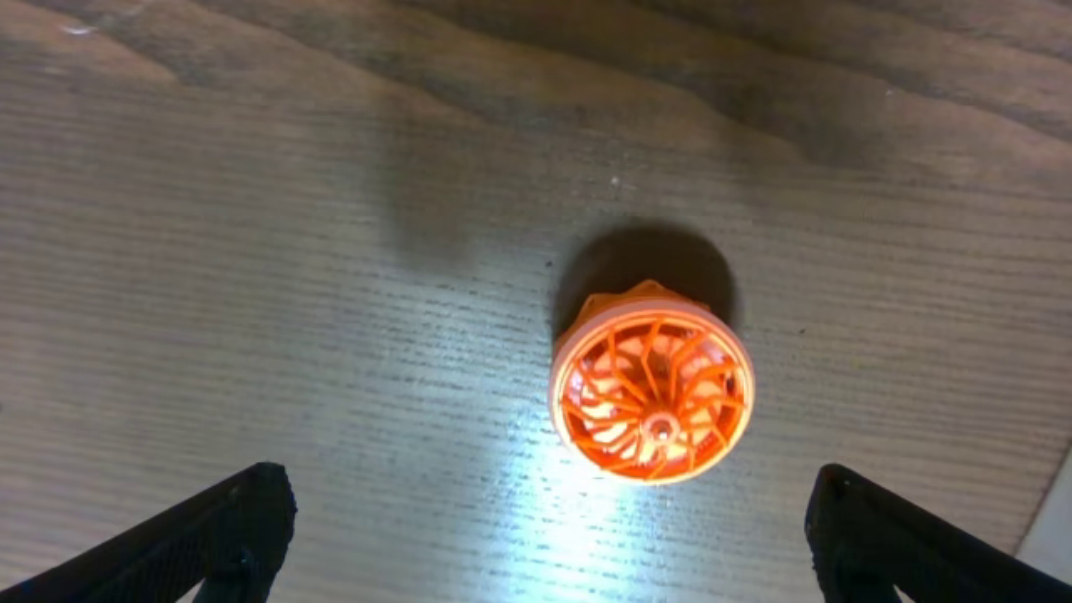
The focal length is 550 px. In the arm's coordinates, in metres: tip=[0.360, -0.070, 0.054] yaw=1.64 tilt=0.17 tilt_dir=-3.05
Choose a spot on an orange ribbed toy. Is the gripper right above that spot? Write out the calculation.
Orange ribbed toy: pixel (654, 402)
Spot straight below the gripper: (539, 354)
Offset right in the picture ≈ 0.028 m
Offset up in the picture ≈ -0.001 m
Picture right, in the arm's axes = (cos(yaw), sin(yaw)) = (cos(1.64), sin(1.64)) = (-0.069, 0.998)
Picture up, in the arm's axes = (-sin(yaw), cos(yaw)) = (-0.998, -0.069)
Move = offset right * picture right + offset up * picture up = 0.028 * (-0.069, 0.998) + (-0.001) * (-0.998, -0.069) = (-0.001, 0.028) m
New position = tip + move = (0.360, -0.070) + (-0.001, 0.028) = (0.359, -0.042) m
Distance to move = sqrt((-0.001)^2 + 0.028^2) = 0.028 m
Lined up (within 0.02 m)? 0.028 >= 0.02, so no
